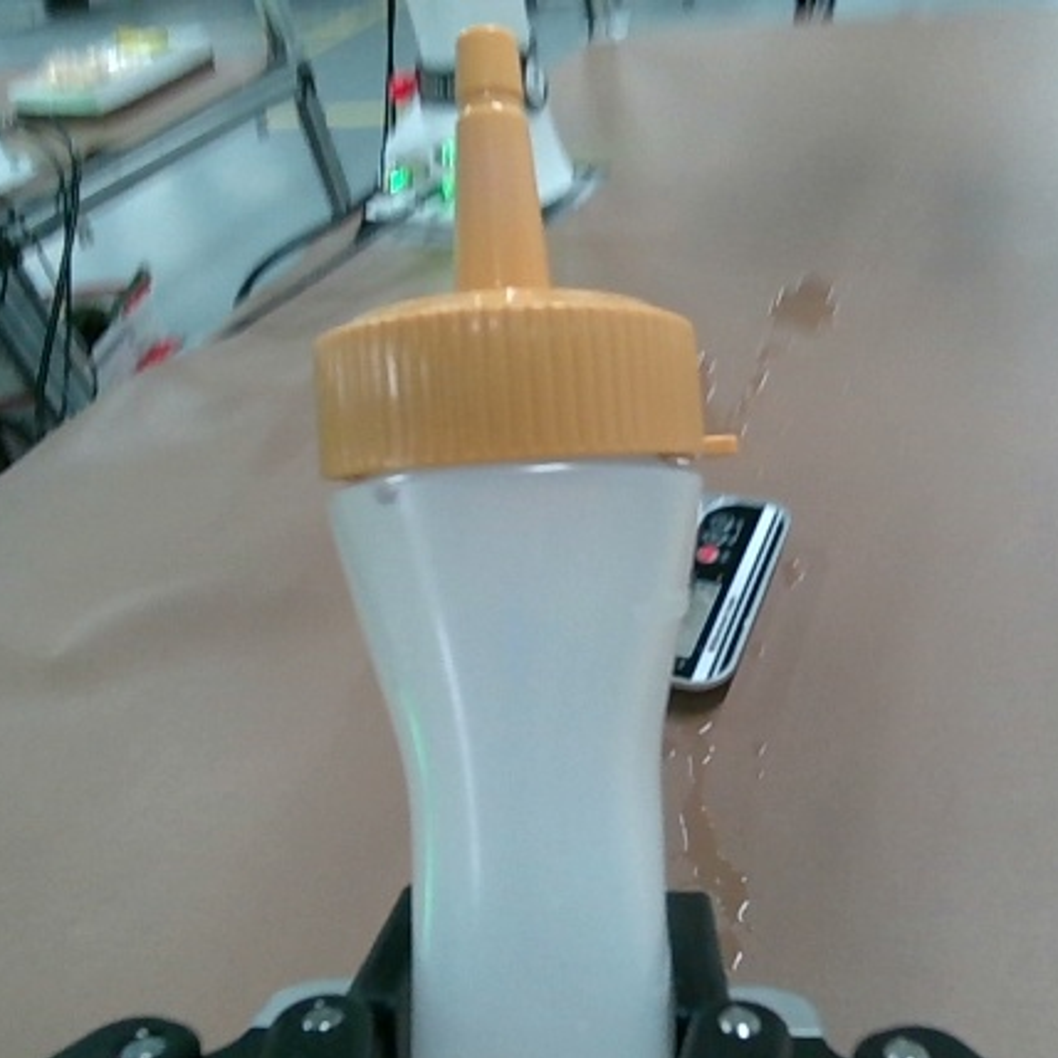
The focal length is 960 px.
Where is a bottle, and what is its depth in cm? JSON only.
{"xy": [510, 418], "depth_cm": 9.3}
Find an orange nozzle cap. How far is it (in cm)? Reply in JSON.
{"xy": [510, 369], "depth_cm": 9.3}
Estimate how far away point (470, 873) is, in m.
0.100
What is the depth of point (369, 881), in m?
0.445
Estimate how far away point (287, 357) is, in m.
0.839
